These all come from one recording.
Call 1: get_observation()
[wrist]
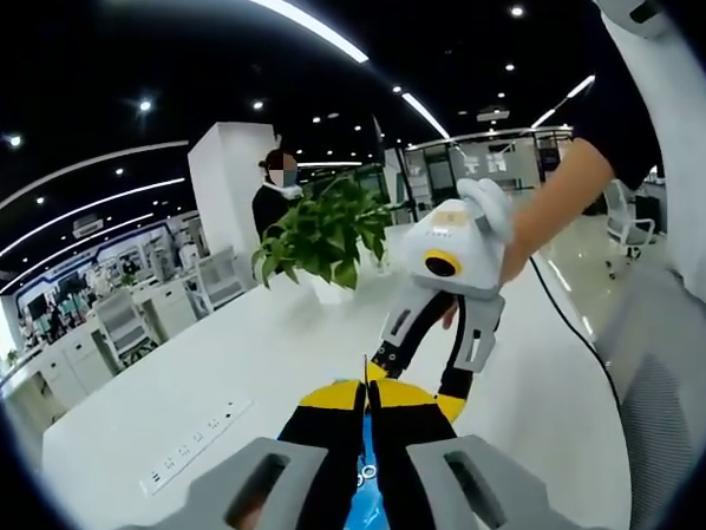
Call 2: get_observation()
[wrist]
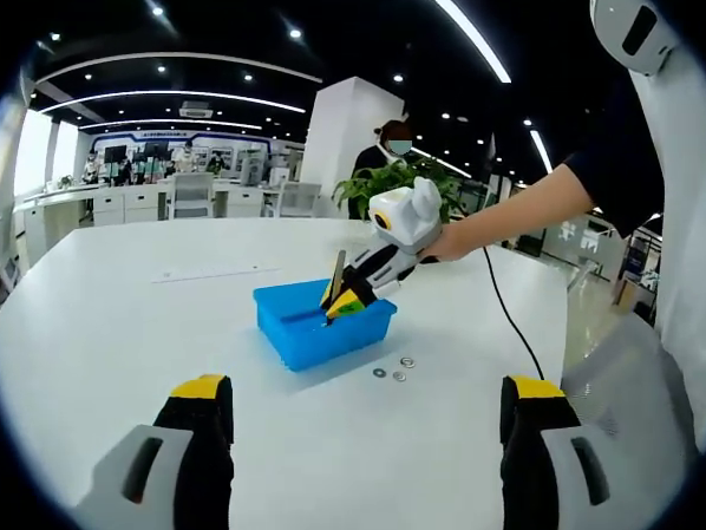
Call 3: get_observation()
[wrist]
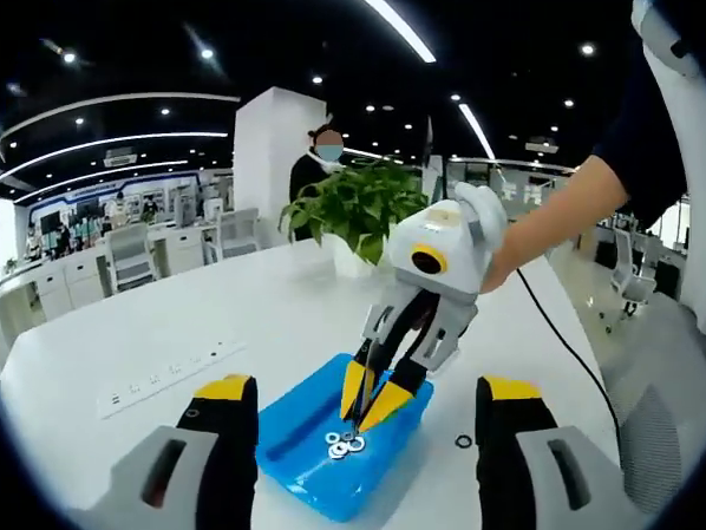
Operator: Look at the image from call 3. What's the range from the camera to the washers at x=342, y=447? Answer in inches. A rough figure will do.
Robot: 8
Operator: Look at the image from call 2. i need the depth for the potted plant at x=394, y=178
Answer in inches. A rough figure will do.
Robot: 29
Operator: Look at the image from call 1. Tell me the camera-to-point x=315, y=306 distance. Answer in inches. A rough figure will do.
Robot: 29
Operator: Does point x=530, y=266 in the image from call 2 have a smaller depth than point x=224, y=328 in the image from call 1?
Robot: No
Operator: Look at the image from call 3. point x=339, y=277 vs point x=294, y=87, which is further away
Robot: point x=294, y=87
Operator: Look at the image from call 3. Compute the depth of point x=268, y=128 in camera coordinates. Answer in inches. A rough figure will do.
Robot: 110
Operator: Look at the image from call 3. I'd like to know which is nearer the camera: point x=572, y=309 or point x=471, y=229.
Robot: point x=471, y=229
